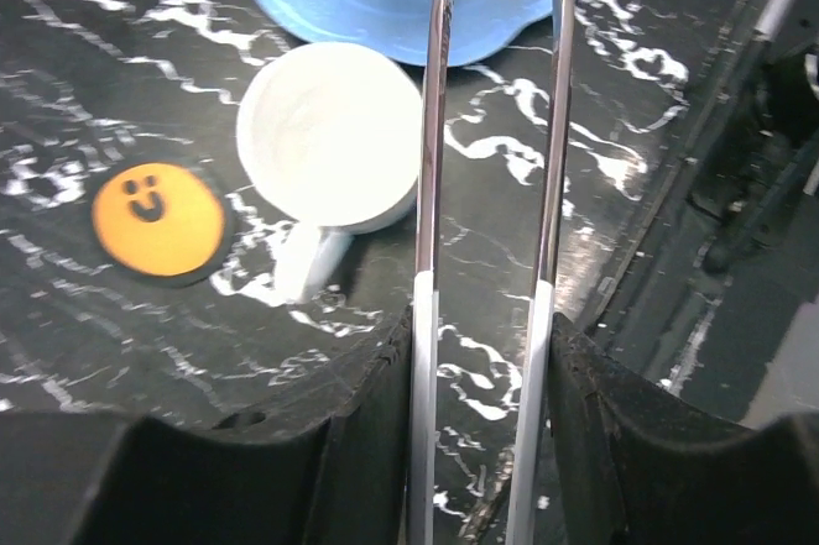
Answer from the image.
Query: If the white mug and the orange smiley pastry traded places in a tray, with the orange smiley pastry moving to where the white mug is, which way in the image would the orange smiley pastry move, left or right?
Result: right
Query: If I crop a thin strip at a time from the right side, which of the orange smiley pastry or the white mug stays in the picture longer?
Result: the orange smiley pastry
